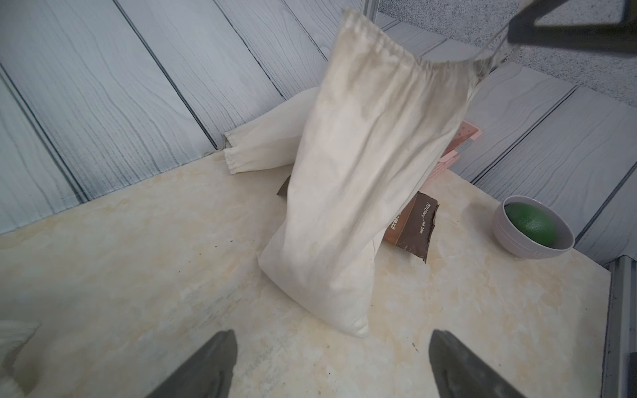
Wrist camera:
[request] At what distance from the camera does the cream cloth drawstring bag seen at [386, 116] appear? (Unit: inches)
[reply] The camera is 7.2 inches from the cream cloth drawstring bag seen at [386, 116].
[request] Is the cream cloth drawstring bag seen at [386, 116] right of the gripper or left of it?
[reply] Easy: right.
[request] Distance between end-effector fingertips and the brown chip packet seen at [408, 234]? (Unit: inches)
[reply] I estimate 11.4 inches.
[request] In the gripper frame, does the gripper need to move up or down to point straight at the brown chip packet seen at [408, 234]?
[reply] In the gripper frame, the vertical direction toward the brown chip packet seen at [408, 234] is down.
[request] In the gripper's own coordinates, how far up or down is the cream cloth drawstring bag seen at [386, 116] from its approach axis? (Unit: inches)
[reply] It's 2.8 inches up.
